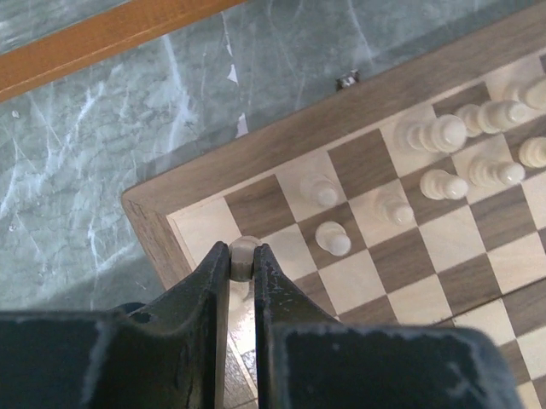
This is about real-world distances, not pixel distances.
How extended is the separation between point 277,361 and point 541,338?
256 millimetres

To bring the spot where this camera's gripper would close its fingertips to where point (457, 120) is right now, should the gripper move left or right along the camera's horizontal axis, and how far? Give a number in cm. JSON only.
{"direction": "right", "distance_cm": 8.8}

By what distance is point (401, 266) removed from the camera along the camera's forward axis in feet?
0.69

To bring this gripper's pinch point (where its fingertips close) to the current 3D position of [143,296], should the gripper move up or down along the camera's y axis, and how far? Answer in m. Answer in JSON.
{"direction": "down", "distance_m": 0.041}

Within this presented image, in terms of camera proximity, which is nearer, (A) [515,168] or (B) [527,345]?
(A) [515,168]

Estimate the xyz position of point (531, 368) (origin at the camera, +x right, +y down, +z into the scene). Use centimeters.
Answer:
(15.5, 9.9, 22.4)

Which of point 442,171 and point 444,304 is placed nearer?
point 442,171

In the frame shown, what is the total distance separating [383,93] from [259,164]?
0.250 feet

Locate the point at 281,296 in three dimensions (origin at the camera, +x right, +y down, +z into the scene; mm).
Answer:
(2, 23, 90)

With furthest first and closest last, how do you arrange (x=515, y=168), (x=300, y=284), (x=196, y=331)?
(x=300, y=284)
(x=515, y=168)
(x=196, y=331)

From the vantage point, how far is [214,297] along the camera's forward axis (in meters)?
0.09

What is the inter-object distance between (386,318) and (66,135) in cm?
22.0

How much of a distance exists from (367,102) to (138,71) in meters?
0.13

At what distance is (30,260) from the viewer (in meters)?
0.23

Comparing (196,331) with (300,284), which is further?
(300,284)

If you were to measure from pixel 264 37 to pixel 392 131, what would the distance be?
0.09 meters

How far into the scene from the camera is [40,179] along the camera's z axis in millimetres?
221

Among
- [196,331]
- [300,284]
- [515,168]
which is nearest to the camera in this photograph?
[196,331]

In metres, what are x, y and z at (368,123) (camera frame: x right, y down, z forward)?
(0.051, -0.043, 0.201)

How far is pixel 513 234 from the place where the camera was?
212mm

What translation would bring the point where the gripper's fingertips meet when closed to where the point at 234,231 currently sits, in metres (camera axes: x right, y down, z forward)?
(-0.010, -0.003, 0.056)

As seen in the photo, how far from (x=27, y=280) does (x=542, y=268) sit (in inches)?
12.33

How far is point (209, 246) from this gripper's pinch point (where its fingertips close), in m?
0.06

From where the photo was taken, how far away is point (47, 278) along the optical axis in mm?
229

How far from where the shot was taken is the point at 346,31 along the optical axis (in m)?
0.22

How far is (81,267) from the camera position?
229mm

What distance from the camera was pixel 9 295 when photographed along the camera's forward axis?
0.754 ft
